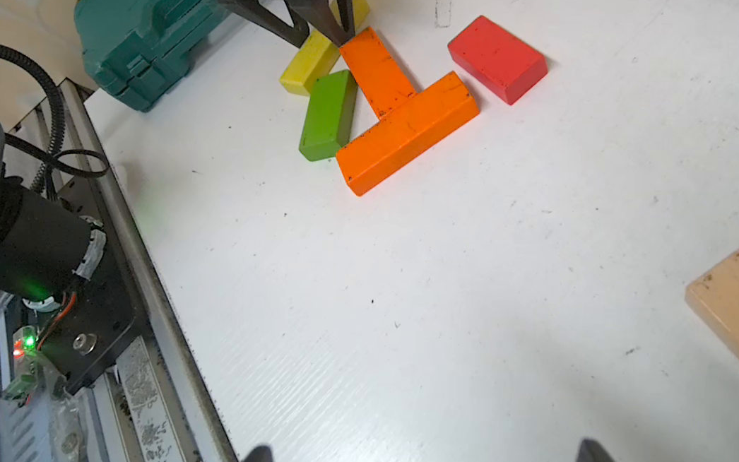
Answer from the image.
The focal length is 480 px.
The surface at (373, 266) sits 26.6 cm from the camera.
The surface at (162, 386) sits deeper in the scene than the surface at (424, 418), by 8.5 cm.
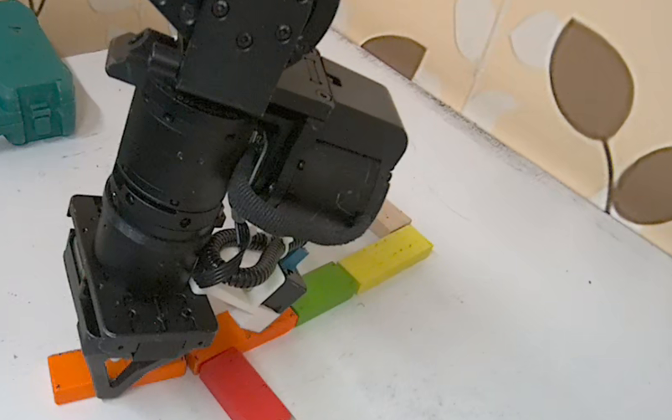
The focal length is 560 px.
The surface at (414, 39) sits 74.6 cm from the camera.
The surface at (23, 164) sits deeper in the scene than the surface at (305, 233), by 19.6 cm.
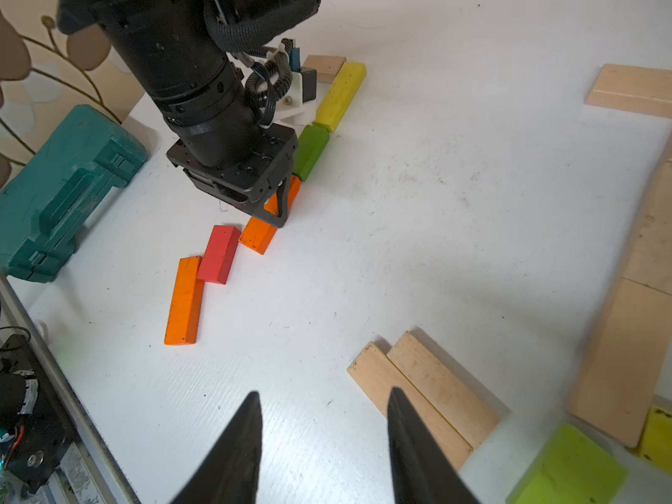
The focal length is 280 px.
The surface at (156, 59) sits 15.8 cm from the camera.
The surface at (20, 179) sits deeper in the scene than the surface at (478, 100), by 12.0 cm.
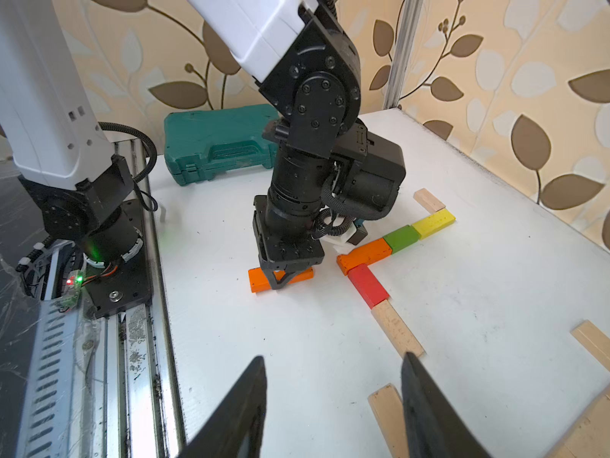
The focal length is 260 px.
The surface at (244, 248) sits 43.0 cm from the camera.
